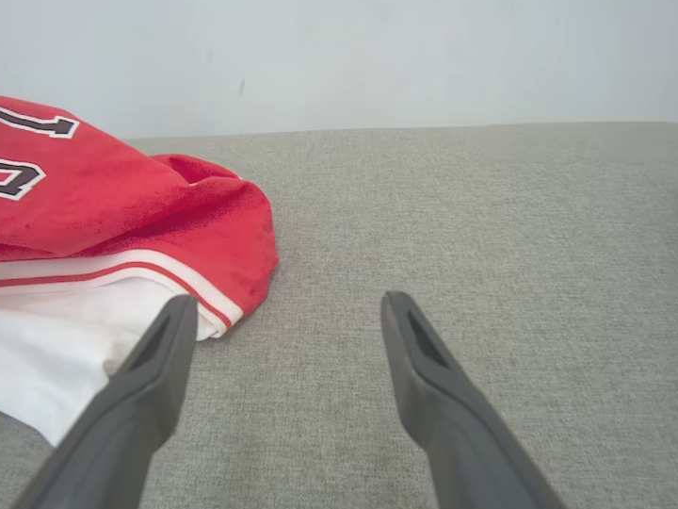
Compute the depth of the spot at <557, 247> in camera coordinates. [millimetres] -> 249 millimetres.
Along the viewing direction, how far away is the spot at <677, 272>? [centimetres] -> 23.3 centimetres.
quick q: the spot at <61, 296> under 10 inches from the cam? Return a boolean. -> True
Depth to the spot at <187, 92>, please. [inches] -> 21.1 inches.
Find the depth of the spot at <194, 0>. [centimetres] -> 48.4 centimetres.
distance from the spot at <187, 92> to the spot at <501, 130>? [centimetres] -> 35.2 centimetres.
